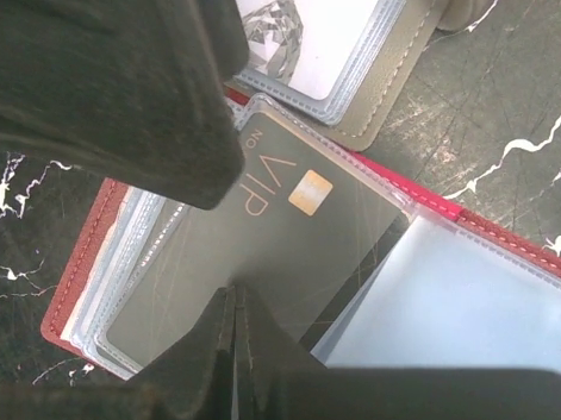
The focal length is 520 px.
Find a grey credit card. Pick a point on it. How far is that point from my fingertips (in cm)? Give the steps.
Where the fingertips would meet: at (215, 292), depth ≈ 14.9 cm
Grey credit card: at (306, 223), depth ≈ 14.7 cm
Ahead = object depth - fingertip depth = 14.7 - 14.9 = -0.2 cm
Right of the fingertips ≈ 2.6 cm
Down from the fingertips ≈ -2.0 cm
Distance = sqrt(ahead^2 + right^2 + down^2) = sqrt((-0.2)^2 + 2.6^2 + (-2.0)^2) = 3.3 cm
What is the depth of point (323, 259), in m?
0.147
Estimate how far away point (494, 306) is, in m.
0.134
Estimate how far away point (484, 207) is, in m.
0.149
